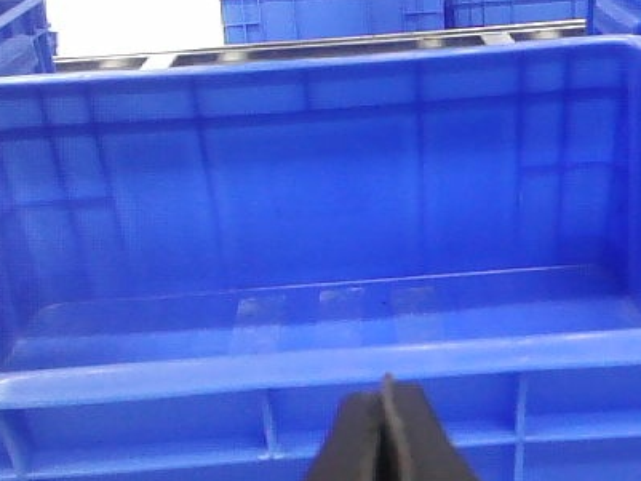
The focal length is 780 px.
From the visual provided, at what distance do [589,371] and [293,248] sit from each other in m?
0.338

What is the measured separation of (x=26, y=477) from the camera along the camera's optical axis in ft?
0.728

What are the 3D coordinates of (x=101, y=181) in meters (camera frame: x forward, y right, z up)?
(0.511, -0.138, 0.038)

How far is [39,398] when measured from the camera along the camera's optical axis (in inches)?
8.22

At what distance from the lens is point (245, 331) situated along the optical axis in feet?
1.649

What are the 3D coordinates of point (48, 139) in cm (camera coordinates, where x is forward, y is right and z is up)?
(50.0, -16.7, 6.2)

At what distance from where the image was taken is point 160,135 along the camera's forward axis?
496 millimetres

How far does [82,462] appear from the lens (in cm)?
22.2

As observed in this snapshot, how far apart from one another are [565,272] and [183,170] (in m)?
0.264

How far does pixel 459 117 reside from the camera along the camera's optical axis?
48.6 cm

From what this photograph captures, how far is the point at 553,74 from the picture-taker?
47.2cm

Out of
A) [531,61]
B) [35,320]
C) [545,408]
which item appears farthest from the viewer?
[35,320]

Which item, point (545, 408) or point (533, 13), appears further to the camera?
point (533, 13)

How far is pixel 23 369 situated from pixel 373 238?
230mm

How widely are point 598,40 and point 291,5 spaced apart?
100.8 centimetres

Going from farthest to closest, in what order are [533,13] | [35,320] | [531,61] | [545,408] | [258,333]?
[533,13] → [35,320] → [258,333] → [531,61] → [545,408]

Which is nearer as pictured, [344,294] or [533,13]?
[344,294]

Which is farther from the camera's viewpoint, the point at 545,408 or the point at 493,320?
the point at 493,320

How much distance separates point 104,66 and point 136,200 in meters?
0.664

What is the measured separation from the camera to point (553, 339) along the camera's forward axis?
20.6 centimetres

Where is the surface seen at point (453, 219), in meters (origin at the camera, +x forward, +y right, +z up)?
(0.517, 0.089, 0.014)

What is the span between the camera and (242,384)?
0.205 meters
